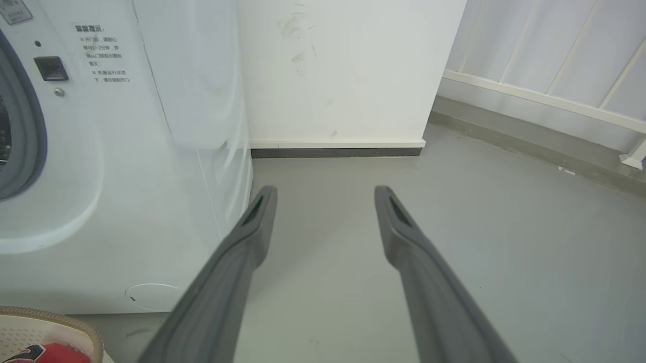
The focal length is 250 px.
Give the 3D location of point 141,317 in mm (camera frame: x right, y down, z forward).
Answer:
(-368, 281, 492)

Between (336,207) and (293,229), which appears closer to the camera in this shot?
(293,229)

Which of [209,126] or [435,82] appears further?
[435,82]

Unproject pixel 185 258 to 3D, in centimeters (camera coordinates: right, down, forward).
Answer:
(-21.2, 12.3, 38.3)

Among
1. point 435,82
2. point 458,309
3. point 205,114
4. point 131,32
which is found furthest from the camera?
point 435,82

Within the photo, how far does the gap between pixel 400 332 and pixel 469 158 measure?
0.824 metres

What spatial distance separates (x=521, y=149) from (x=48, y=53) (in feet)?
4.824

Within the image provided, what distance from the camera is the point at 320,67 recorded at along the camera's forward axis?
811 millimetres

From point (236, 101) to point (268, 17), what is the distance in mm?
290

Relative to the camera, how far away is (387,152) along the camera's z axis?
101.4 cm

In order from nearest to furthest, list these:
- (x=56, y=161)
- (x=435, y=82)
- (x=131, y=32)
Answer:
(x=131, y=32) → (x=56, y=161) → (x=435, y=82)

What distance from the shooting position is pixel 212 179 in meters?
0.405

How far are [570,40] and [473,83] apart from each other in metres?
0.418

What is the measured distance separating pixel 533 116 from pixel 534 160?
0.338 m

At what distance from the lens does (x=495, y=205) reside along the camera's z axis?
825 mm

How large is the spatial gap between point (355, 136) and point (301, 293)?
24.03 inches

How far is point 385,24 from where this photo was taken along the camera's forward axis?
2.477 feet

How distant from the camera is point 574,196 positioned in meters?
0.879

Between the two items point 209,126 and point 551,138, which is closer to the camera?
point 209,126

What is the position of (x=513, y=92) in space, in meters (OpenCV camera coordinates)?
(0.974, -0.447, 1.242)

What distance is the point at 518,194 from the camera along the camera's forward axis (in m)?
0.879

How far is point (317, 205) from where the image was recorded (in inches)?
31.10

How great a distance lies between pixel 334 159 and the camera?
3.301 feet
